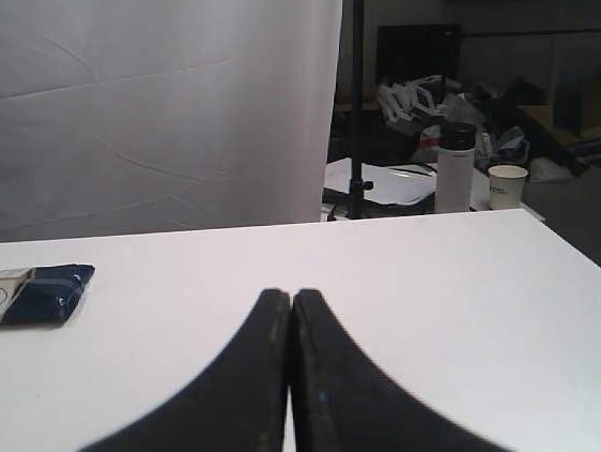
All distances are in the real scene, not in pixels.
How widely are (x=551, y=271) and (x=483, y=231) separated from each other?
105 mm

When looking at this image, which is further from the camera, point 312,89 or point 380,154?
point 380,154

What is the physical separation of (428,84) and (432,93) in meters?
0.07

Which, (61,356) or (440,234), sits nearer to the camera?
(61,356)

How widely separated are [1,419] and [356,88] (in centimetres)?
83.9

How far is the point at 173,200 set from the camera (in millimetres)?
1031

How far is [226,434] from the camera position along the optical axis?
0.06 metres

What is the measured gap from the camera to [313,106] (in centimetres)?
98.1

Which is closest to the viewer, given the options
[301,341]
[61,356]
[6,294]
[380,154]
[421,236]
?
[301,341]

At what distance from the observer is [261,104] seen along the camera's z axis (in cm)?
97.4

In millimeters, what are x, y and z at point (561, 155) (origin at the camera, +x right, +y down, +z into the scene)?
(1574, -425, 3245)

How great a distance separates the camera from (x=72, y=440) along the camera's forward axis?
1.244ft

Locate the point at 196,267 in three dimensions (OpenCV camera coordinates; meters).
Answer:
(-0.119, 0.047, 0.599)

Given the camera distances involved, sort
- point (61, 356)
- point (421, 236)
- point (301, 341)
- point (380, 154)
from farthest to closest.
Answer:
point (380, 154) → point (421, 236) → point (61, 356) → point (301, 341)

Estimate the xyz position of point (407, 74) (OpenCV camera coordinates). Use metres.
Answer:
(0.781, -1.103, 3.840)

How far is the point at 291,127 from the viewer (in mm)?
995

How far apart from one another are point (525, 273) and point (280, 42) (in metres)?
0.59

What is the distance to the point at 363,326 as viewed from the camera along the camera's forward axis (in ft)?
1.63

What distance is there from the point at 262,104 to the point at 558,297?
0.62 m

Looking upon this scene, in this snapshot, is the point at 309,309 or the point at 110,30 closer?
the point at 309,309

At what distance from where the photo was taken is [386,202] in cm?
109.9

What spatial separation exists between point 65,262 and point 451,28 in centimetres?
373.3

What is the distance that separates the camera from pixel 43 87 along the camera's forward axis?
0.91 meters
